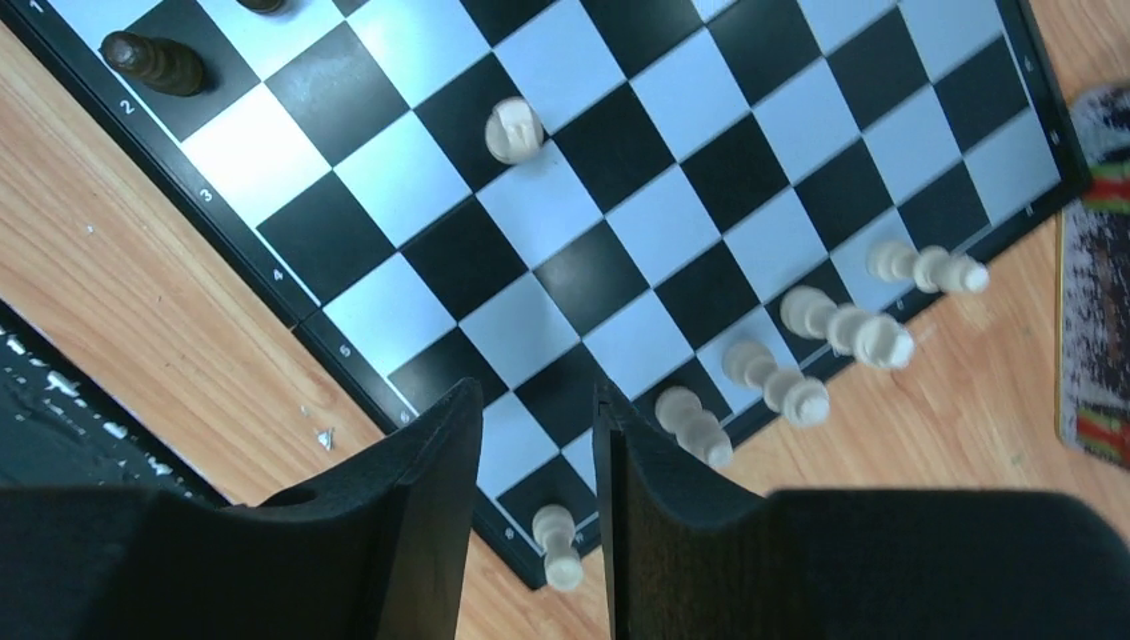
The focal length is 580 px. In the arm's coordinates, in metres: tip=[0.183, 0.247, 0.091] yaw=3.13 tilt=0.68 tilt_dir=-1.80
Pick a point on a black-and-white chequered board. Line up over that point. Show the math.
Black-and-white chequered board: at (782, 132)
Where the gripper would land: (515, 338)
Gap right in the image ~ 0.095 m
Gap up in the image ~ 0.072 m
Image right, in the arm's axes = (cos(yaw), sin(yaw)) = (cos(3.13), sin(3.13)) = (-1.000, 0.012)
Image up, in the arm's axes = (-sin(yaw), cos(yaw)) = (-0.012, -1.000)
Move = gap right * image right + gap up * image up = 0.095 * (-1.000, 0.012) + 0.072 * (-0.012, -1.000) = (-0.096, -0.071) m
New position = tip + move = (0.183, 0.247) + (-0.096, -0.071) = (0.087, 0.176) m
Length of the move = sqrt((-0.096)**2 + (-0.071)**2) = 0.119 m
Already lined up (within 0.02 m)? 0.119 >= 0.02, so no
